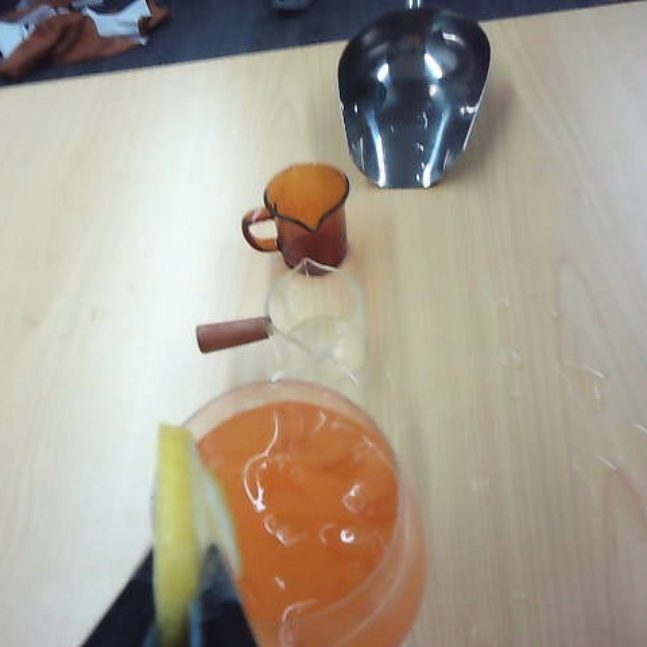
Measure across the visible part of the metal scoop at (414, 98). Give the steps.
Real size ≈ 11.9 cm
Edge pixels: (338, 72), (473, 119)
Size in pixels = √((473 − 338)² + (119 − 72)²) = 143 px
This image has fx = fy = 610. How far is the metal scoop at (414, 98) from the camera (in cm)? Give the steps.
Depth = focal length × real size ÷ size in pixels = 610 × 11.9 ÷ 143 = 50.8 cm
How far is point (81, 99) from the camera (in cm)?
66.8
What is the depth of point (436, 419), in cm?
37.0
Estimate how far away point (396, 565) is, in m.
0.160
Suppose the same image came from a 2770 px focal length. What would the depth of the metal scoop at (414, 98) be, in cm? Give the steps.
Depth = focal length × real size ÷ size in pixels = 2770 × 11.9 ÷ 143 = 230.5 cm
